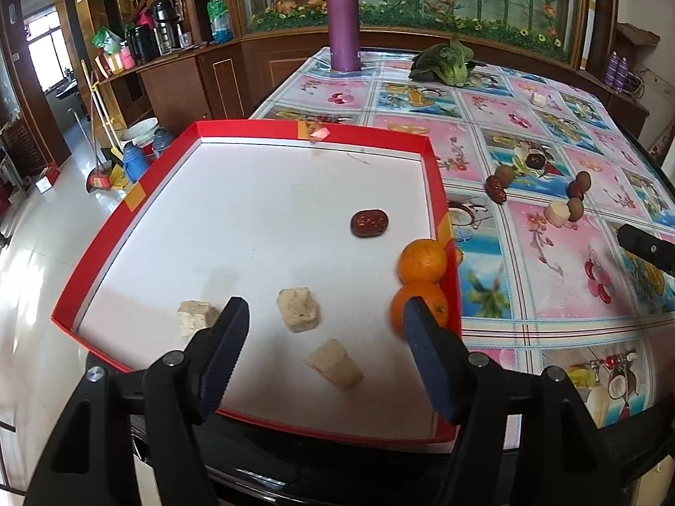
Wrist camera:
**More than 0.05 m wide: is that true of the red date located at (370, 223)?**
no

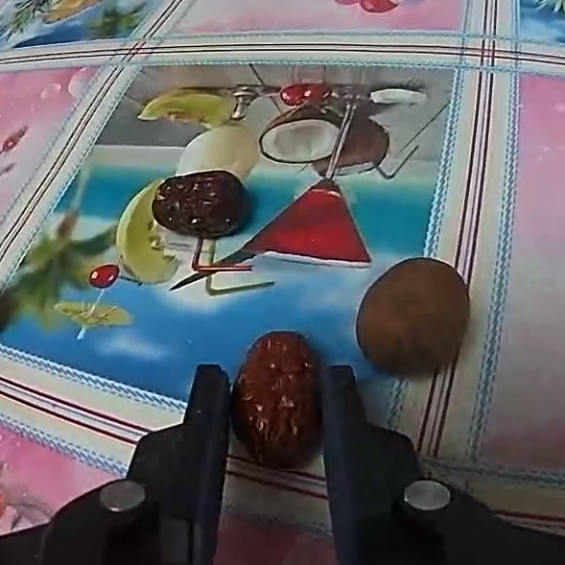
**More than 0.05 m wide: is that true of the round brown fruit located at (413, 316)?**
no

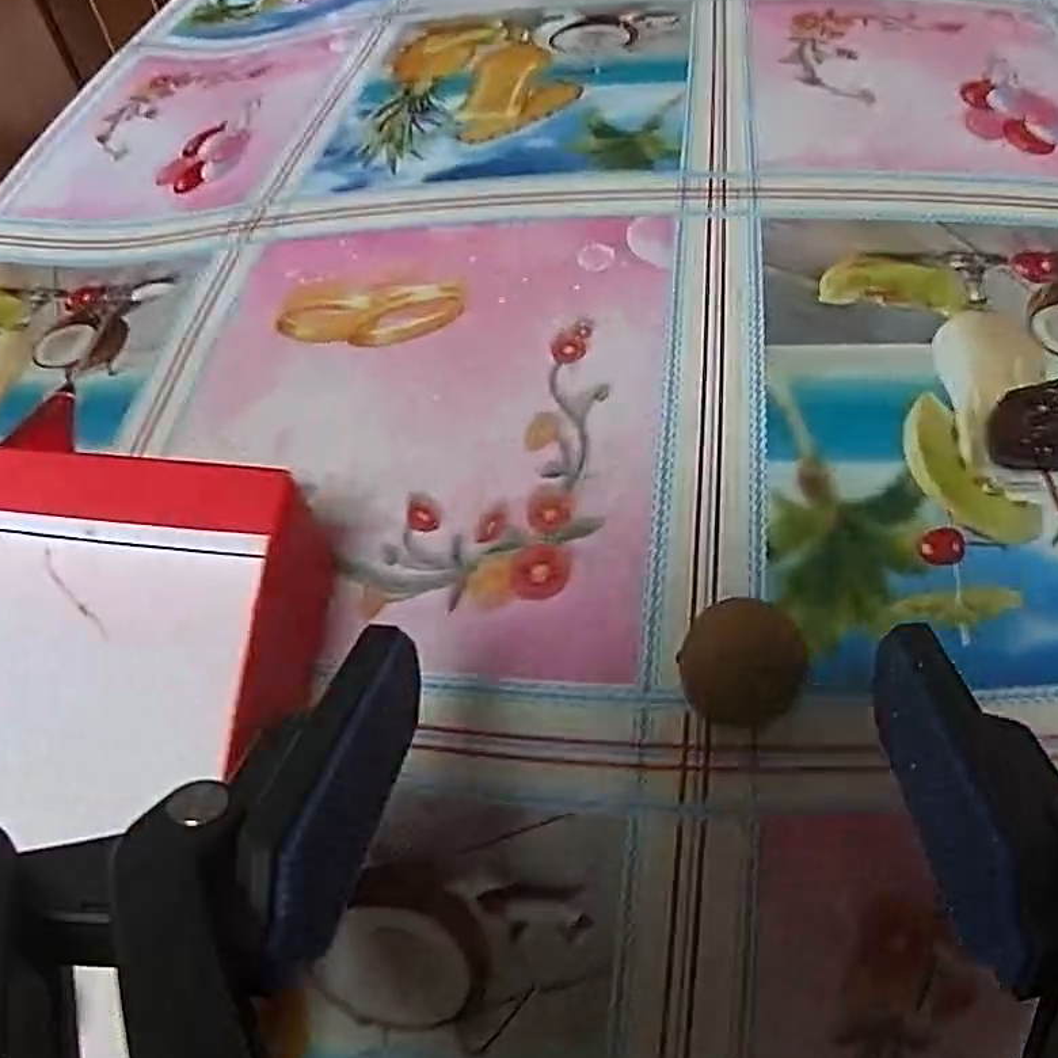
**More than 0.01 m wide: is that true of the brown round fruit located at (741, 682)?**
yes

